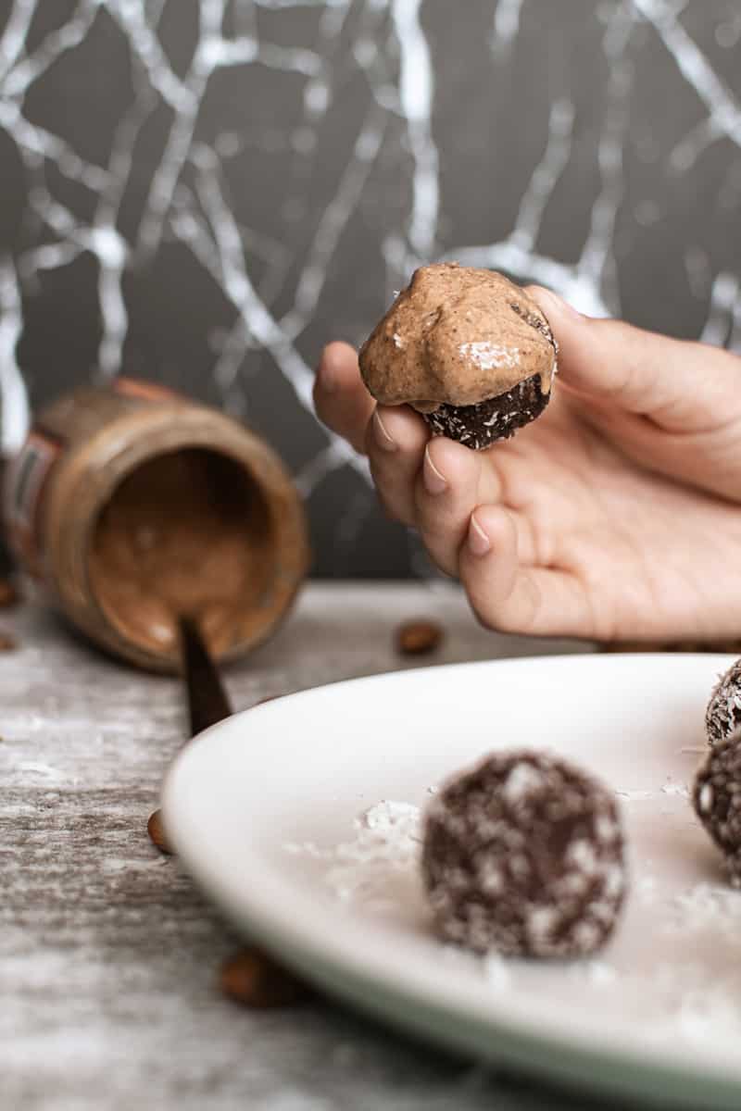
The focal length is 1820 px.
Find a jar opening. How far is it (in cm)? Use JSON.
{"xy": [182, 550], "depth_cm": 52.4}
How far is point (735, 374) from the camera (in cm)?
41.7
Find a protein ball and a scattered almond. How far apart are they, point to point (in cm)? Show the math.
Protein ball: pixel (524, 857), depth ≈ 26.5 cm
Scattered almond: pixel (260, 981), depth ≈ 27.3 cm
Offset in the image plane ≈ 4.4 cm
Depth offset = 27.3 - 26.5 = 0.8 cm
Distance = √(offset in the image plane² + depth offset²) = √(4.4² + 0.8²) = 4.5 cm
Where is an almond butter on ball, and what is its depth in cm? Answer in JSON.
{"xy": [462, 354], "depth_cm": 34.5}
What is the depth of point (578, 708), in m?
0.37
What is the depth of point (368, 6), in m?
0.61
